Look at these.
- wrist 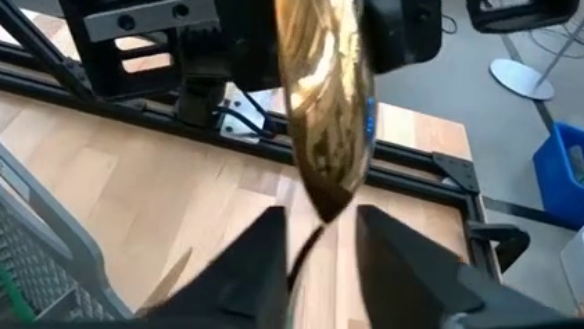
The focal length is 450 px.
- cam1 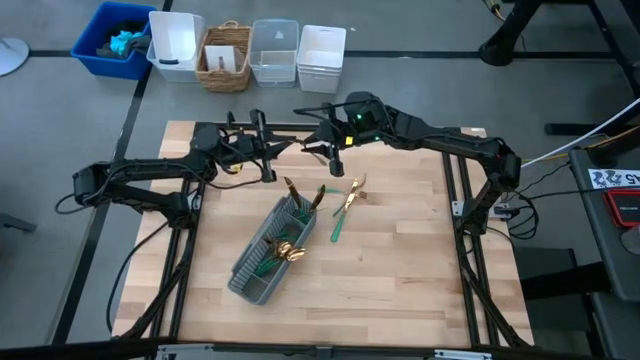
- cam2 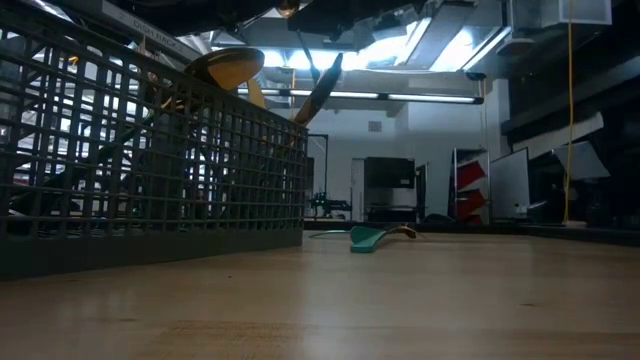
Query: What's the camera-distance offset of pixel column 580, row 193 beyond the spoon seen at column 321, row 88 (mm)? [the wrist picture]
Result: Just about 1707 millimetres.
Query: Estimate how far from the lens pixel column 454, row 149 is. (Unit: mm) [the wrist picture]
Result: 683 millimetres.
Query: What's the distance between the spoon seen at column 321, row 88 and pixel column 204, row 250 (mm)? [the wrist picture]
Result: Around 407 millimetres.
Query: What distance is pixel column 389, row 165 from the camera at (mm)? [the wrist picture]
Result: Approximately 621 millimetres.
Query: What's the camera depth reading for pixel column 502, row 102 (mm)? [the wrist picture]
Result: The depth is 2605 millimetres.
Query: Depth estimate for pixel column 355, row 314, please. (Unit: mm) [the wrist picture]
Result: About 459 millimetres.
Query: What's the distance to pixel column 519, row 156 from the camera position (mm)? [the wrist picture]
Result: Close to 2252 millimetres.
